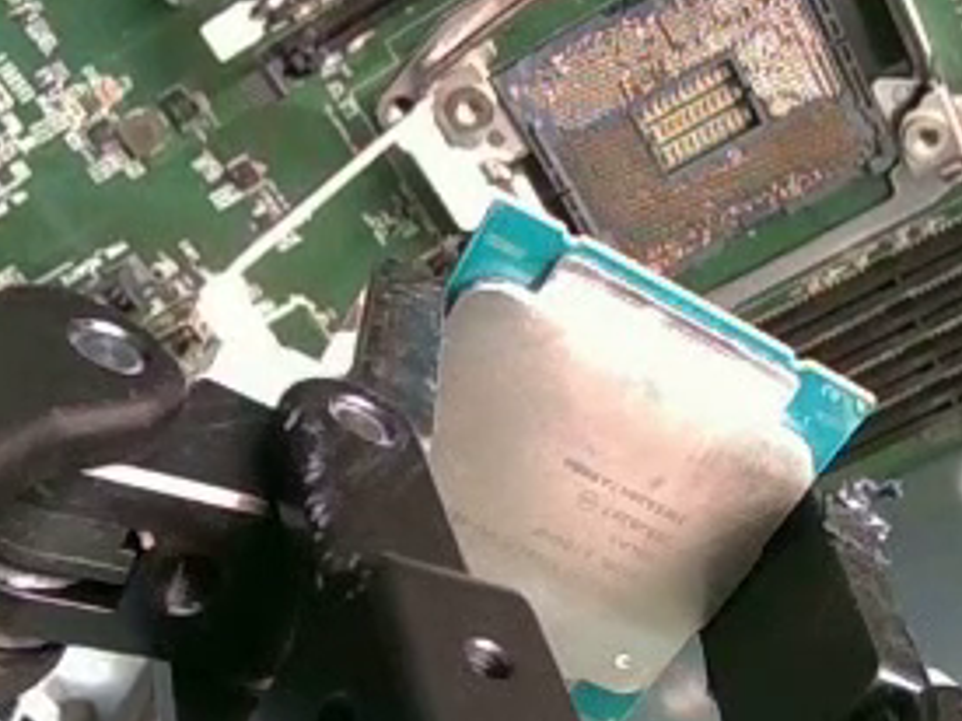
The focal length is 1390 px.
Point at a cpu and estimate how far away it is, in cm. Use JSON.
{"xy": [624, 481], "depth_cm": 14.9}
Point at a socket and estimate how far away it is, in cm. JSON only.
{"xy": [683, 120], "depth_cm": 25.5}
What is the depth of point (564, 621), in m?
0.156
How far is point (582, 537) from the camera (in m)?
0.152
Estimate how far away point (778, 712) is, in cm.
13.5
